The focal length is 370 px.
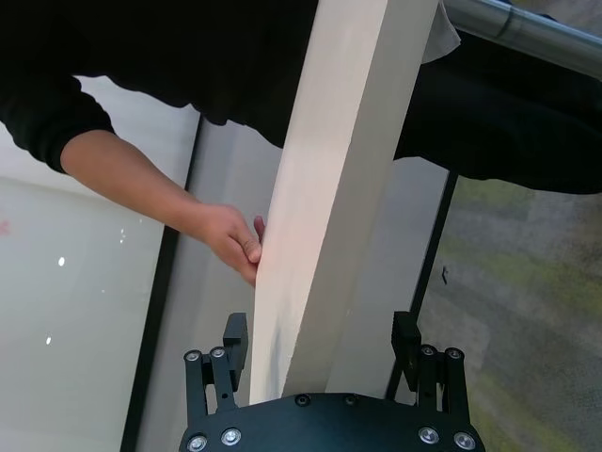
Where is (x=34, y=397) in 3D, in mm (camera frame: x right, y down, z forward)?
(-939, 601, 1309)

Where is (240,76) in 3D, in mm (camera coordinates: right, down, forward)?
(-77, -210, 506)

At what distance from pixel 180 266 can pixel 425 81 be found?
103.1 cm

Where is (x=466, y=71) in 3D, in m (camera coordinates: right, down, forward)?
(0.299, -0.280, 0.647)

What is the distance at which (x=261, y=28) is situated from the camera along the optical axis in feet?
1.585

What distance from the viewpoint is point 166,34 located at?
0.461m

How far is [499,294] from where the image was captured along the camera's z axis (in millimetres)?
1103

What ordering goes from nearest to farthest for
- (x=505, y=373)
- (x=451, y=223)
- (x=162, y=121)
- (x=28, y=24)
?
1. (x=28, y=24)
2. (x=505, y=373)
3. (x=162, y=121)
4. (x=451, y=223)

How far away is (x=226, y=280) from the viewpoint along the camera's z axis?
1371 millimetres

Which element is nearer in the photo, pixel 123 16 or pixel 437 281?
pixel 123 16

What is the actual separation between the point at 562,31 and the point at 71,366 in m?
1.585

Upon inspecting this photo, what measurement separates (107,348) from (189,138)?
31.90 inches

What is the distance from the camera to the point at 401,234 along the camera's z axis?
1.476 m

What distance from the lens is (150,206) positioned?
18.83 inches

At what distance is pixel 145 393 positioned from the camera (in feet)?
4.518

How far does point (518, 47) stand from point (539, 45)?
0.015m

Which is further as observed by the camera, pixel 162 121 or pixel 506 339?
pixel 162 121

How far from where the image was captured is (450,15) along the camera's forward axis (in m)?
0.307

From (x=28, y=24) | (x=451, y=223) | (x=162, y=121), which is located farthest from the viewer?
(x=451, y=223)

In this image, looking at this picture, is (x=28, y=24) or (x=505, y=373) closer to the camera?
(x=28, y=24)

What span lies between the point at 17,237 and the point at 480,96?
1.404 m

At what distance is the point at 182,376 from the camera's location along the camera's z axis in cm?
139.5

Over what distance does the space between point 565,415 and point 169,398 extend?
1.253m
